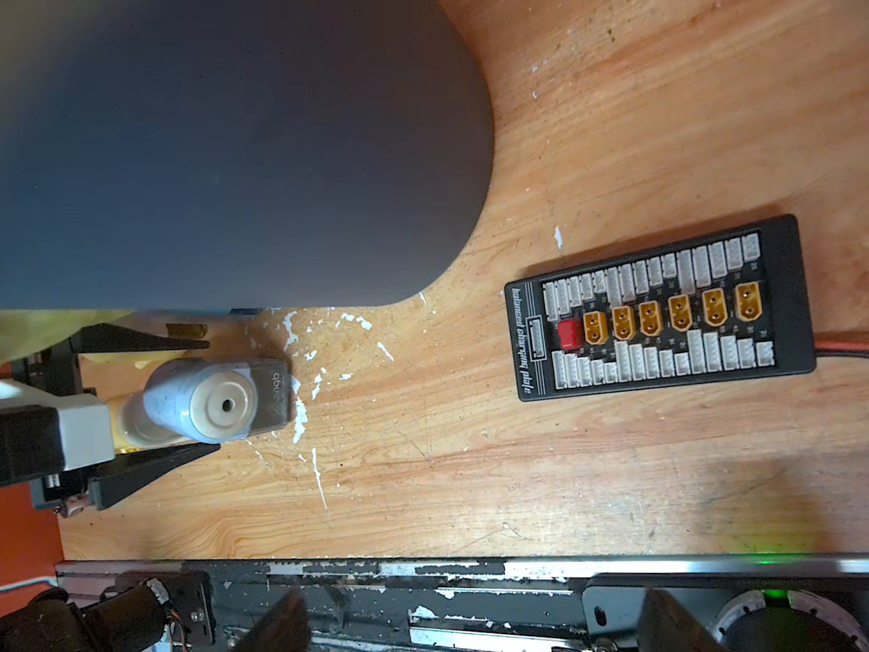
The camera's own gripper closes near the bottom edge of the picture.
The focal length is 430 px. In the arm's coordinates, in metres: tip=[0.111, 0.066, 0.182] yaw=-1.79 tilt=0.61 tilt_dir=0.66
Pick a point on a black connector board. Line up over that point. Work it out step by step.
Black connector board: pixel (664, 311)
Where the gripper would land: (620, 441)
Offset right in the picture ≈ 0.022 m
Offset up in the picture ≈ 0.070 m
Picture right, in the arm's axes = (cos(yaw), sin(yaw)) = (cos(-1.79), sin(-1.79)) = (-0.217, -0.976)
Picture up, in the arm's axes = (-sin(yaw), cos(yaw)) = (0.976, -0.217)
Move = offset right · picture right + offset up · picture up = 0.022 · (-0.217, -0.976) + 0.070 · (0.976, -0.217) = (0.064, -0.037) m
New position = tip + move = (0.111, 0.066) + (0.064, -0.037) = (0.175, 0.029) m
Length of the move = √(0.064² + (-0.037)²) = 0.074 m
Already lined up (within 0.02 m)? 0.074 ≥ 0.02, so no
